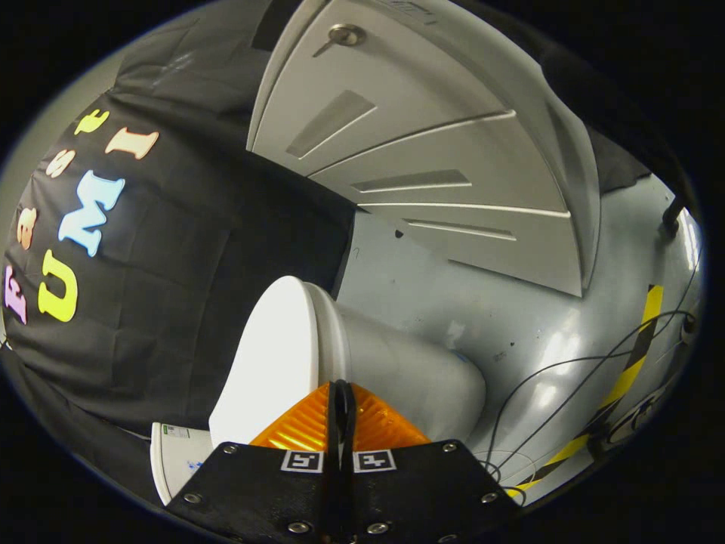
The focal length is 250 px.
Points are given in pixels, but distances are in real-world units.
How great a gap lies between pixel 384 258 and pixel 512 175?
68.7 cm

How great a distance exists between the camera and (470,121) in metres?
0.119

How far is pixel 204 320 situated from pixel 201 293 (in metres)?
0.127

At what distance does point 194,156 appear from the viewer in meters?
0.770

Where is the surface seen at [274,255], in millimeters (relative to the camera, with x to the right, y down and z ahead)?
(-373, -86, 1007)

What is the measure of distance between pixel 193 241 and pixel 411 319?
85.7 centimetres

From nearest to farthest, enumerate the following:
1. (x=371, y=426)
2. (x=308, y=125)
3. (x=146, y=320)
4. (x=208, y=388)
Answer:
1. (x=371, y=426)
2. (x=308, y=125)
3. (x=146, y=320)
4. (x=208, y=388)

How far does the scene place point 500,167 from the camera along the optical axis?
155 millimetres

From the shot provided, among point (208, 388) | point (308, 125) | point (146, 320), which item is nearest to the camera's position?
point (308, 125)

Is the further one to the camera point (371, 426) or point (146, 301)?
point (146, 301)

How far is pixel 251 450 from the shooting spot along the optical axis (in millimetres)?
58

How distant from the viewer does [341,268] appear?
1160 mm

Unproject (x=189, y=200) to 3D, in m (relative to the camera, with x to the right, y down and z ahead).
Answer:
(-0.686, -0.342, 0.783)

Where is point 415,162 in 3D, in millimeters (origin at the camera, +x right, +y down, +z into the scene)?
(53, -123, 217)

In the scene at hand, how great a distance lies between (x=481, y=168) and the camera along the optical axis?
0.171 meters

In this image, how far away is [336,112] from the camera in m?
0.172

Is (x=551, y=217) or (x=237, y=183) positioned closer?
(x=551, y=217)

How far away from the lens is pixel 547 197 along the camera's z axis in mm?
152

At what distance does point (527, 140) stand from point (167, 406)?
4.497 feet

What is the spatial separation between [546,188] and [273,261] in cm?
100.7

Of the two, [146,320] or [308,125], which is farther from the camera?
[146,320]

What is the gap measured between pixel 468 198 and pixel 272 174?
3.299ft

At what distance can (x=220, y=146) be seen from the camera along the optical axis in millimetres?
828
